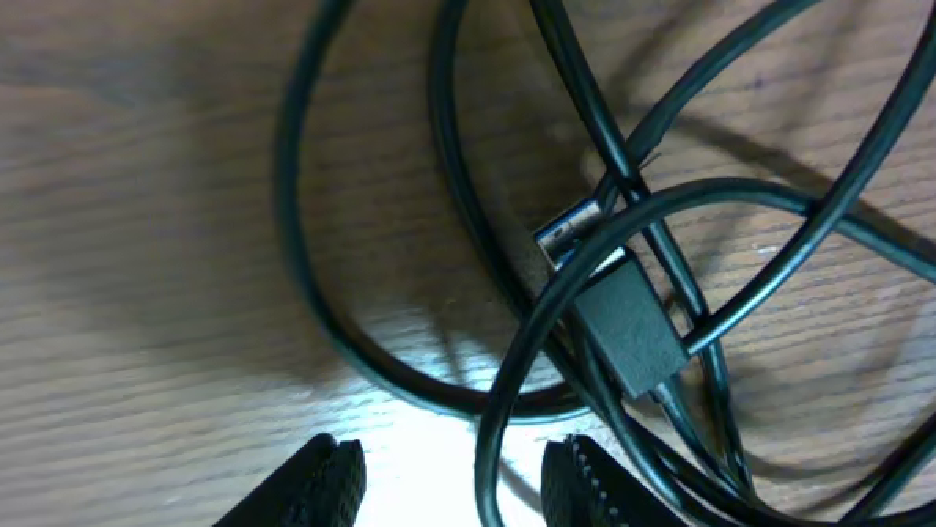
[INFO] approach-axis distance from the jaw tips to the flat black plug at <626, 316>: 12 mm
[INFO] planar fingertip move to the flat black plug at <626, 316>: right: 33 mm, up: 25 mm
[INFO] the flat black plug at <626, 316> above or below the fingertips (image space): above
